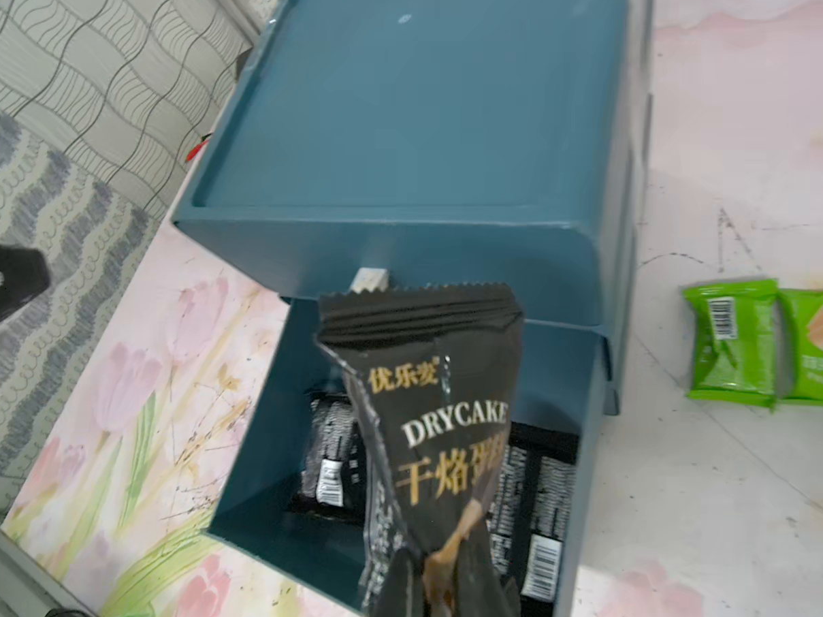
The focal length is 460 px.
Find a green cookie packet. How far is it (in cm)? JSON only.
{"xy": [732, 306], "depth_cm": 29.8}
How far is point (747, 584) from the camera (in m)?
0.26
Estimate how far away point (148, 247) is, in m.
0.62
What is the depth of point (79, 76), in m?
0.57
